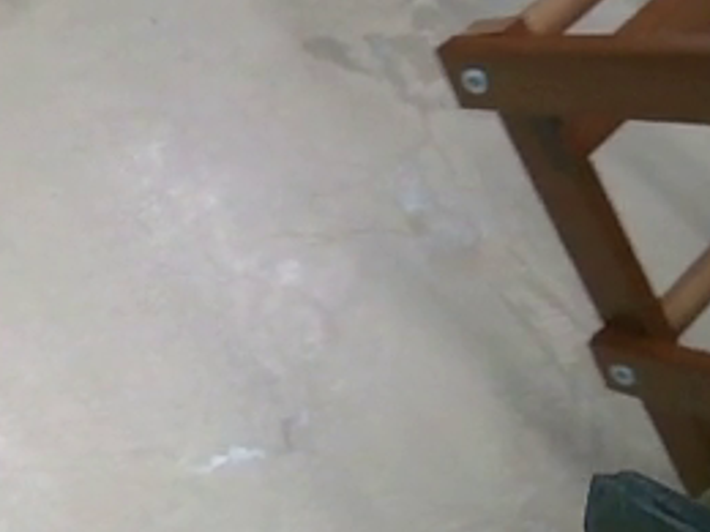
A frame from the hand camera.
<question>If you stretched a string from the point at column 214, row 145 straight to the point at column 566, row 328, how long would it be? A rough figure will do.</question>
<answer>6 inches</answer>
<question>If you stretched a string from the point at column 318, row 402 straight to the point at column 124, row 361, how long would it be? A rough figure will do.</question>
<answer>3 inches</answer>
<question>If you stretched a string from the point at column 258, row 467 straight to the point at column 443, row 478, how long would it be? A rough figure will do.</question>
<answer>3 inches</answer>
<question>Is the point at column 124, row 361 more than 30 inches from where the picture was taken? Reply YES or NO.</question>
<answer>NO</answer>
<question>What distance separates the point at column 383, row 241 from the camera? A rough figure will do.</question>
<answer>19 inches</answer>
